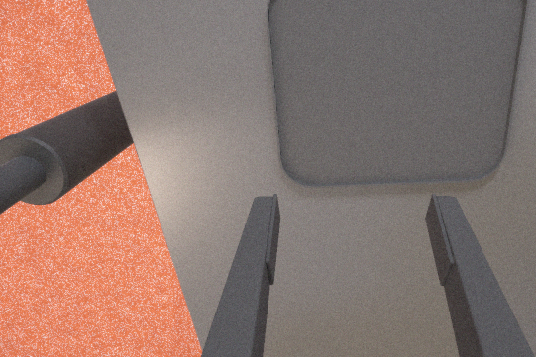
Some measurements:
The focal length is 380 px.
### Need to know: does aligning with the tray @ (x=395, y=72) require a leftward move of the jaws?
nope

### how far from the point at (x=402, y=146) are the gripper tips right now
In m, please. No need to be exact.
0.32 m

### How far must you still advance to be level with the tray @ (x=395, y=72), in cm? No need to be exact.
28 cm

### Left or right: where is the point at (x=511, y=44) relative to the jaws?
right

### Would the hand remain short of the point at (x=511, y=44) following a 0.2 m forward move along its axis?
yep

